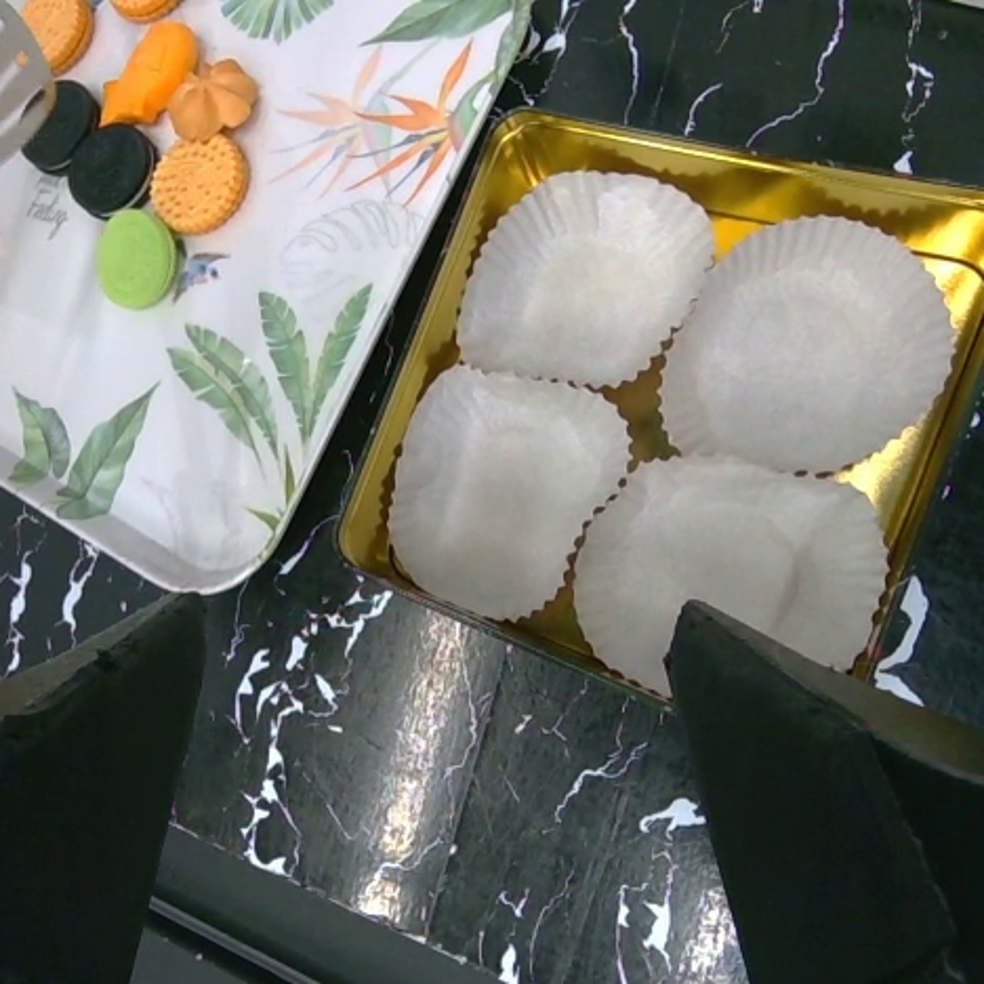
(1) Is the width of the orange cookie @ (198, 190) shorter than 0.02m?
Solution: no
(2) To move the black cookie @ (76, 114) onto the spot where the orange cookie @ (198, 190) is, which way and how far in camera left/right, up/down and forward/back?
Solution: right by 0.069m / down by 0.050m / back by 0.030m
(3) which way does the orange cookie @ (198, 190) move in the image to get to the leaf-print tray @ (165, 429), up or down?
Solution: down
